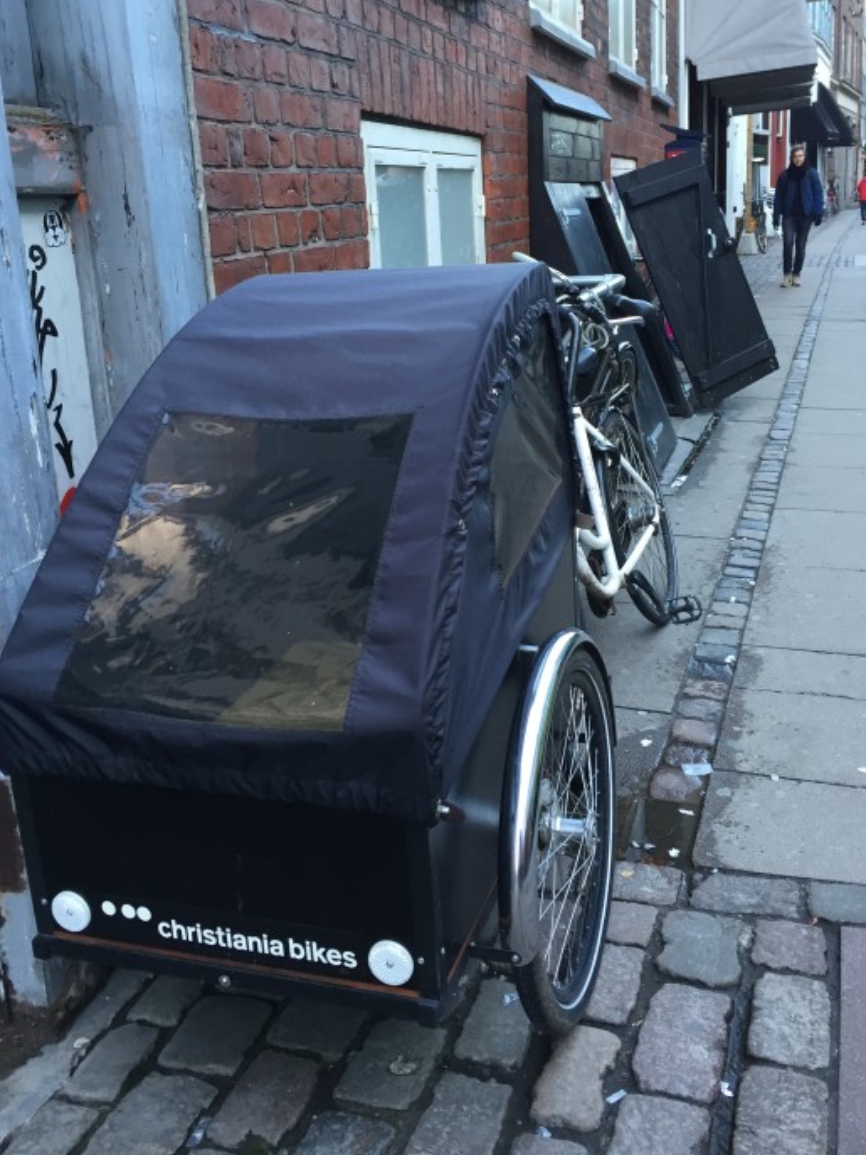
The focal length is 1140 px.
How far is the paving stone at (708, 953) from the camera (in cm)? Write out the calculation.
Edge pixels: (663, 926), (747, 942)
Physical size ≈ 19.2 cm
Size in the image = sqrt((747 - 663)^2 + (942 - 926)^2) = 86 px
Depth = focal length * physical size / size in the image = 1140 * 19.2 / 86 = 254.5 cm
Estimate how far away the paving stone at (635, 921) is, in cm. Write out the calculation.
Edge pixels: (609, 921), (654, 928)
Physical size ≈ 10.7 cm
Size in the image = sqrt((654 - 609)^2 + (928 - 921)^2) = 46 px
Depth = focal length * physical size / size in the image = 1140 * 10.7 / 46 = 265.2 cm
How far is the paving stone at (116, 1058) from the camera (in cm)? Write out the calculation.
Edge pixels: (143, 1025), (81, 1102)
Physical size ≈ 19.7 cm
Size in the image = sqrt((143 - 81)^2 + (1102 - 1025)^2) = 99 px
Depth = focal length * physical size / size in the image = 1140 * 19.7 / 99 = 226.8 cm
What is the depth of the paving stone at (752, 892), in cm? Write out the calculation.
Edge pixels: (692, 891), (801, 902)
Physical size ≈ 26.0 cm
Size in the image = sqrt((801 - 692)^2 + (902 - 891)^2) = 110 px
Depth = focal length * physical size / size in the image = 1140 * 26.0 / 110 = 269.5 cm
